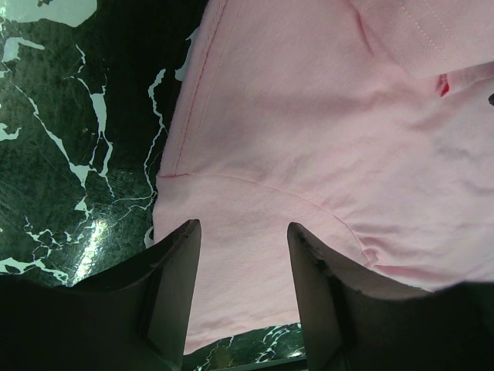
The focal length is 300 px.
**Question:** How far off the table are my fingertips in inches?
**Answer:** Around 1.3 inches

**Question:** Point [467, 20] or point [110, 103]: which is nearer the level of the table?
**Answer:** Point [110, 103]

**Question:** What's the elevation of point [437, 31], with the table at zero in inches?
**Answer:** Around 0.9 inches

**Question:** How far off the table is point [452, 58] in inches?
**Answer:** Around 1.0 inches

